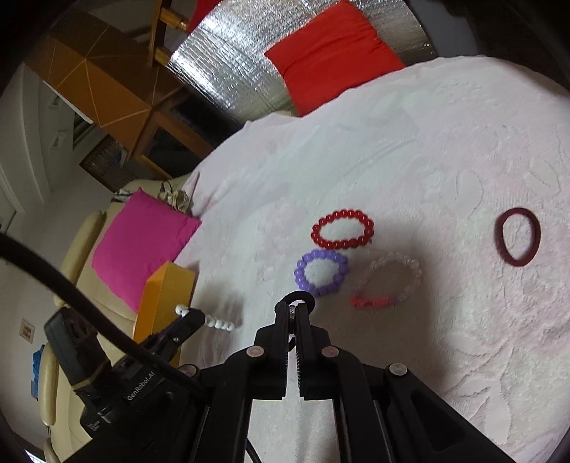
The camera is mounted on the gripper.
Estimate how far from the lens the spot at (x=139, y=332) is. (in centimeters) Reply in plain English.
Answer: Around 43.6cm.
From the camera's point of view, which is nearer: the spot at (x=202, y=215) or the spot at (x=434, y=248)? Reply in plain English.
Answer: The spot at (x=434, y=248) is closer.
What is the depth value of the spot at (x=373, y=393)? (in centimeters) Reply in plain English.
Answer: It's roughly 6.1cm from the lens.
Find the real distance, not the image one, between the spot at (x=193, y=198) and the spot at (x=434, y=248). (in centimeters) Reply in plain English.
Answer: Close to 75.0cm.
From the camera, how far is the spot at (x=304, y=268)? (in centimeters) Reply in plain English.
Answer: Somewhere near 23.2cm.
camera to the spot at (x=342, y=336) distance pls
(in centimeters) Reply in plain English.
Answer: 16.6cm, roughly.
